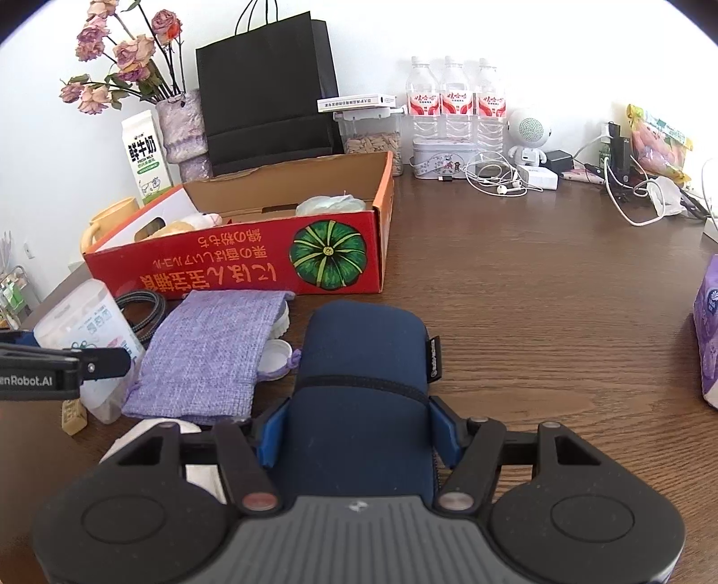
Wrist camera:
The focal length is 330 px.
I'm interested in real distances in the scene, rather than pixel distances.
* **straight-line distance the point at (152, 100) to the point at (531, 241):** 0.740 m
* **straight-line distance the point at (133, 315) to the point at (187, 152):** 0.442 m
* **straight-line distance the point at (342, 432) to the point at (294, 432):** 0.018 m
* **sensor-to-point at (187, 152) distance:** 0.545 m
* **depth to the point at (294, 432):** 0.114 m
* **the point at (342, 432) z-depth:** 0.112 m
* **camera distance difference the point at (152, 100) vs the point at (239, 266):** 0.218 m
